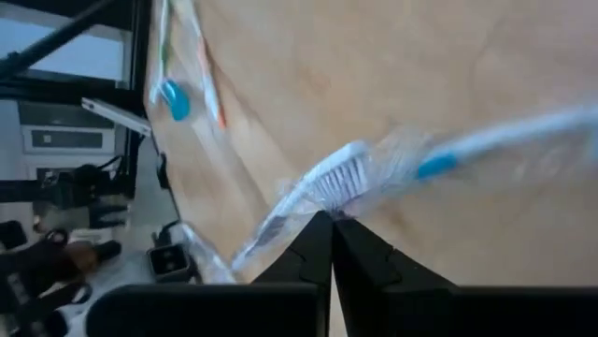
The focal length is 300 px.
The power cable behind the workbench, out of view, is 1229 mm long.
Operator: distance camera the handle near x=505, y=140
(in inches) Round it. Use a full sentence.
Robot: The image puts the handle near x=505, y=140 at a depth of 4 in.
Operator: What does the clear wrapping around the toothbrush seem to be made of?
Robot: Thin, see-through plastic
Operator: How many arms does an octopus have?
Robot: An octopus has eight arms.
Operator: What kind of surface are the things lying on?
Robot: They are on a plain tan surface that looks like a tabletop.
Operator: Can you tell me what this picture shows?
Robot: A close, slightly blurry view past a dark gripper shows a toothbrush in clear wrapping, with more slim items on a tan surface and dark equipment off to the left.
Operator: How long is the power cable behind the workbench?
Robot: 1229 mm
